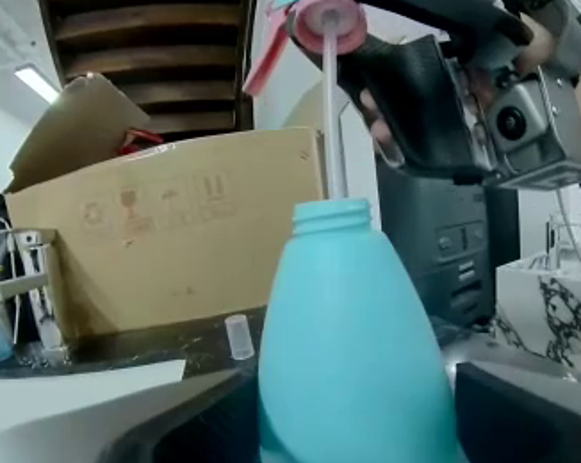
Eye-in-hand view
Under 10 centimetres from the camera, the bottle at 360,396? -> yes
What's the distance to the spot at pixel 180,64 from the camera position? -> Estimated at 163.2 centimetres.
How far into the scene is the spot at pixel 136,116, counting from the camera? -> It's about 66.9 centimetres away.
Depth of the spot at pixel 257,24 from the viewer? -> 163.6 centimetres, roughly.
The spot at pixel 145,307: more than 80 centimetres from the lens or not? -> no
